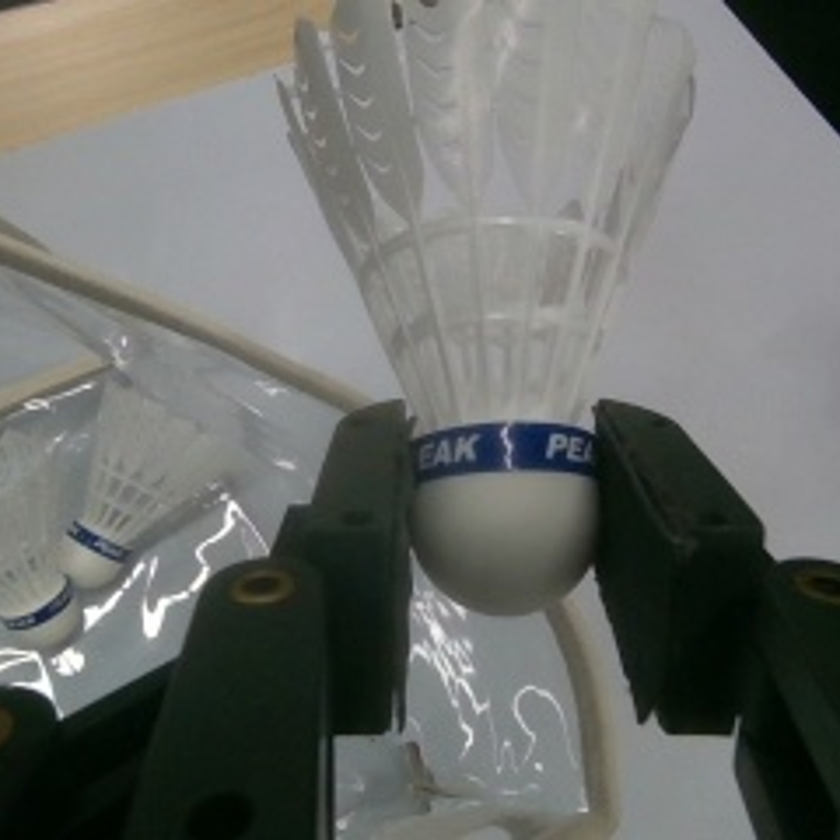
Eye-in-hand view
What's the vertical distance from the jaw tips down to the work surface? The drop is 24.7 cm.
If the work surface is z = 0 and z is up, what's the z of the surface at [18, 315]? It's 0.0 cm up.
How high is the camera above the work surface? The camera is at 34.7 cm.
